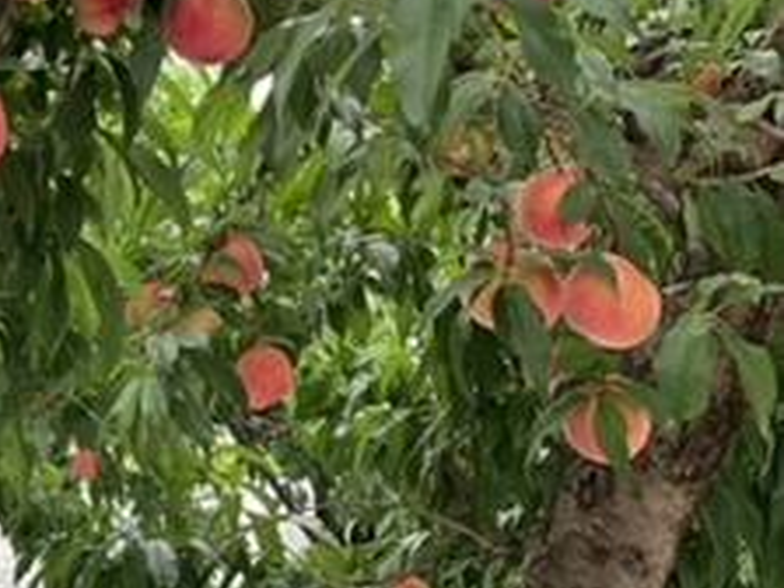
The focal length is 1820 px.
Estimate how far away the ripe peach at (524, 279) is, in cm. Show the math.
Edges: (469, 299), (561, 299)
Actual size ~ 5.3 cm
Size in pixels = 561 - 469 = 92 px
Depth = focal length * actual size / size in pixels = 1820 * 5.3 / 92 = 104.8 cm
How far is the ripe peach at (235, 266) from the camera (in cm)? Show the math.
Edges: (201, 272), (268, 272)
Actual size ~ 5.4 cm
Size in pixels = 268 - 201 = 67 px
Depth = focal length * actual size / size in pixels = 1820 * 5.4 / 67 = 146.7 cm
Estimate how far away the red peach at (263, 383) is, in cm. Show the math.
Edges: (267, 344), (267, 413)
Actual size ~ 6.1 cm
Size in pixels = 413 - 344 = 69 px
Depth = focal length * actual size / size in pixels = 1820 * 6.1 / 69 = 160.9 cm
